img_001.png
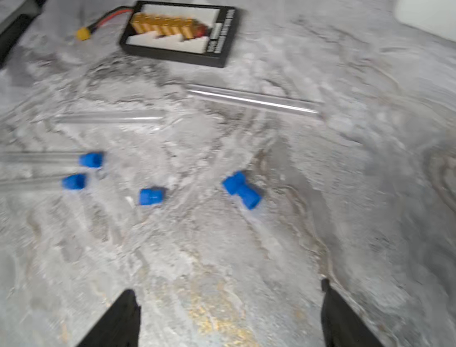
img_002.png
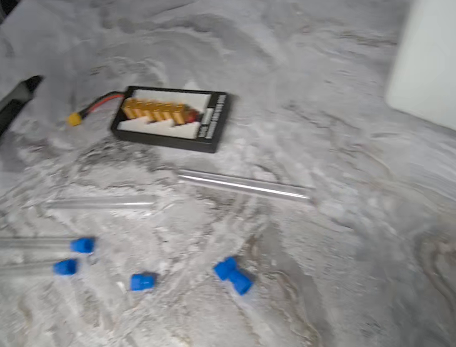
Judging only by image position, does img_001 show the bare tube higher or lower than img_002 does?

Higher.

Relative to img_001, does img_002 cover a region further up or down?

Up.

